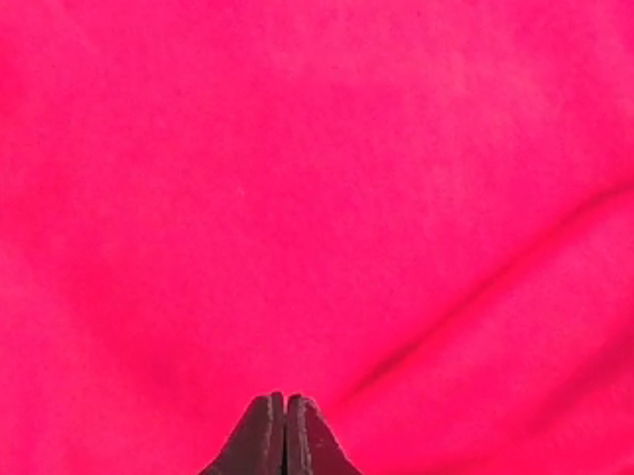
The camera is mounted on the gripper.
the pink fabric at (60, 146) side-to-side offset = Left 5 centimeters
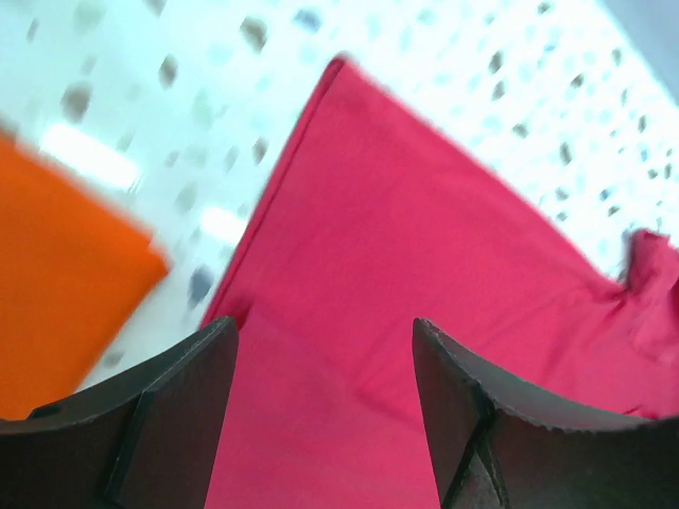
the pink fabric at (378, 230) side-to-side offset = Right 3 centimeters
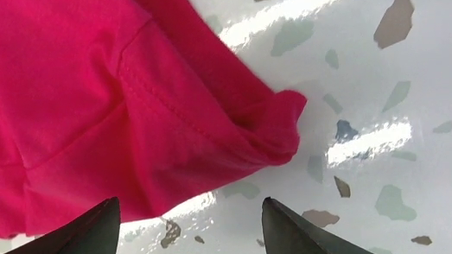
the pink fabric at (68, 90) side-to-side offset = Left 6 centimeters
